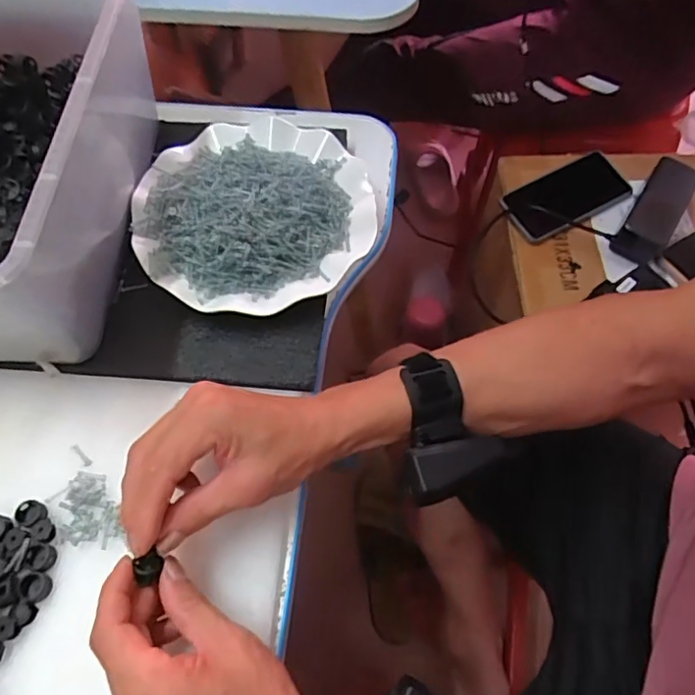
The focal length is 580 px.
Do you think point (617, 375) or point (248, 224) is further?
point (248, 224)

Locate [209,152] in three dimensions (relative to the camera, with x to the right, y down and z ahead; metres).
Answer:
(-0.114, -0.161, 0.483)

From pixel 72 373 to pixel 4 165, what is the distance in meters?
0.196

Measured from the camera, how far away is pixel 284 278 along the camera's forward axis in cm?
42.7

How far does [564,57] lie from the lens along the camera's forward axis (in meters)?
0.712

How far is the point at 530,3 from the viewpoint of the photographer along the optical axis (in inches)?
39.80

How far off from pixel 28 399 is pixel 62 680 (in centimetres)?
18.6

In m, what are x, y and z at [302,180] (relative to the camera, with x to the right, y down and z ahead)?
(-0.034, -0.130, 0.451)

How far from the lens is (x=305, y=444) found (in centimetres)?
34.1

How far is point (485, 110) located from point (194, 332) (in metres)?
0.636

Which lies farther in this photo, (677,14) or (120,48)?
(677,14)

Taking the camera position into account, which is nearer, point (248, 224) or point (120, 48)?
point (248, 224)

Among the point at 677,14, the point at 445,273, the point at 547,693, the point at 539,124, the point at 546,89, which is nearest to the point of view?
the point at 547,693

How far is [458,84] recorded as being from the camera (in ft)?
2.746

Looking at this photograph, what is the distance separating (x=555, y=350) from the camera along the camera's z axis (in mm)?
387

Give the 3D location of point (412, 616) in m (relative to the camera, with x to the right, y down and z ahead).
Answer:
(0.105, 0.431, 0.920)

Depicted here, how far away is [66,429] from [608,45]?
28.39 inches

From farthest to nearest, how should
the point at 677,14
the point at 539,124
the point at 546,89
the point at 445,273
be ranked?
the point at 445,273 → the point at 539,124 → the point at 546,89 → the point at 677,14

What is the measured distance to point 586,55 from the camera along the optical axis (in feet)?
2.314

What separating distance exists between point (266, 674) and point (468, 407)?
0.198 m

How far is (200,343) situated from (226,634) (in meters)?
0.201

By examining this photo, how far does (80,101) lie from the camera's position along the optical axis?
342mm

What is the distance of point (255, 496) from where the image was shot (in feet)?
1.068
